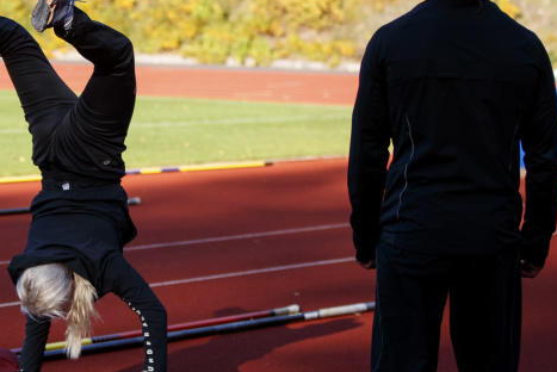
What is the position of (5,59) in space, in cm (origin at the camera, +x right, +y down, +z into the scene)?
(-125, -58, 627)

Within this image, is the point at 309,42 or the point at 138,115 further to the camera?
the point at 309,42

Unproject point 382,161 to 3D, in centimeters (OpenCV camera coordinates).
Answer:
(31, -7, 413)

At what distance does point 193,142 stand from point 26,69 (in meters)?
13.4

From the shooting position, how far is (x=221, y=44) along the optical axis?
4313 centimetres

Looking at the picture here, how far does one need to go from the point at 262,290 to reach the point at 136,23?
38316 millimetres

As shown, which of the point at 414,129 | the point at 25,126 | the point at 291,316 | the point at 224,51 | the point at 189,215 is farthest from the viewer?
the point at 224,51

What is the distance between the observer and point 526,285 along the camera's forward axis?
9.55m

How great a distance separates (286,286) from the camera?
9728 millimetres

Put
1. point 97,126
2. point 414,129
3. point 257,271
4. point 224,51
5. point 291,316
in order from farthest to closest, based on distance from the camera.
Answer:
point 224,51, point 257,271, point 291,316, point 97,126, point 414,129

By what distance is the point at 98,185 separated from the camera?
6.26 m

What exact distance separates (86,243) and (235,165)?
32.2 feet

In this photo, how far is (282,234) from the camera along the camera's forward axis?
12.1 meters

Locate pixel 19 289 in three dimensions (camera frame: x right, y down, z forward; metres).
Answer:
(-1.16, 0.46, 6.15)

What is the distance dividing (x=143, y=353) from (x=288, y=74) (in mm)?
30389

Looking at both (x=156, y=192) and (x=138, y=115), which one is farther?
(x=138, y=115)

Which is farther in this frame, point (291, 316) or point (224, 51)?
point (224, 51)

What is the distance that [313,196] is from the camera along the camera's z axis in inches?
568

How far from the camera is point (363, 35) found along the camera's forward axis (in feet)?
142

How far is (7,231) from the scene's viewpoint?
12113 millimetres

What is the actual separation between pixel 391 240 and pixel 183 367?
3.39 m

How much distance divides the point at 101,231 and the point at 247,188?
28.6 ft

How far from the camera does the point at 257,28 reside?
44.3 m
